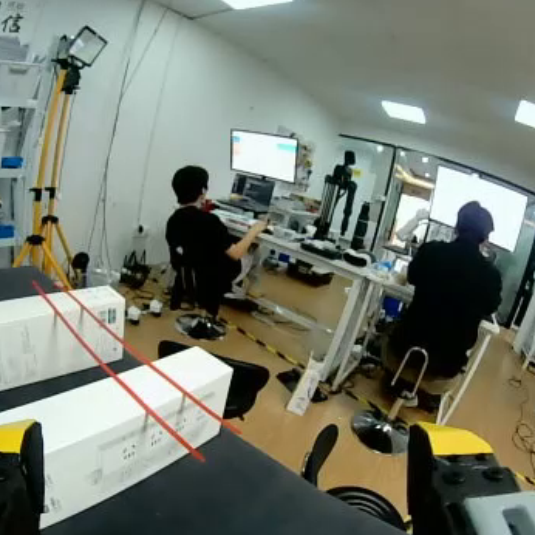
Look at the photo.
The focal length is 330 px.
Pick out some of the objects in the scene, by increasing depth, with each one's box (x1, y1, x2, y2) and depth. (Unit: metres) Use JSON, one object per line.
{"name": "black chair", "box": [302, 424, 407, 532], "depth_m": 0.682}
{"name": "black chair", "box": [158, 340, 271, 419], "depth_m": 0.840}
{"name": "computer monitor", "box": [230, 130, 298, 184], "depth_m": 2.372}

